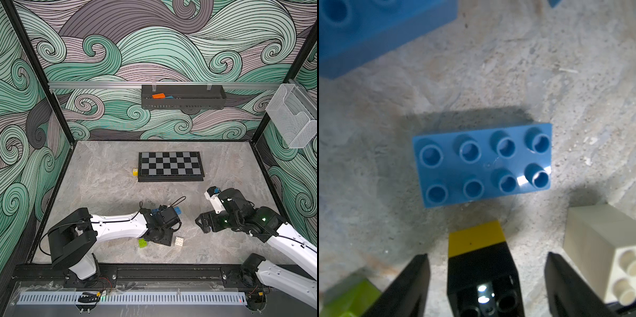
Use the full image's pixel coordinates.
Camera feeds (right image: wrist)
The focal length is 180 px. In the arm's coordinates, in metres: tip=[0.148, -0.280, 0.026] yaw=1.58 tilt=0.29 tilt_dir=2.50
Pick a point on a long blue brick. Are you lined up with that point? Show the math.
Long blue brick: pixel (483, 164)
Spot straight below the gripper: (486, 262)
Gap right in the image ≈ -0.002 m
Gap up in the image ≈ 0.051 m
Image right, in the arm's axes = (cos(yaw), sin(yaw)) = (cos(1.58), sin(1.58)) = (-0.009, 1.000)
Image up, in the arm's axes = (-sin(yaw), cos(yaw)) = (-1.000, -0.009)
Move = gap right × image right + gap up × image up = -0.002 × (-0.009, 1.000) + 0.051 × (-1.000, -0.009) = (-0.051, -0.002) m
Target = tip + move = (0.148, -0.280) + (-0.051, -0.002) = (0.097, -0.282) m
Length of the move = √((-0.051)² + (-0.002)²) = 0.051 m
Lined up (within 0.02 m)? 0.051 ≥ 0.02, so no
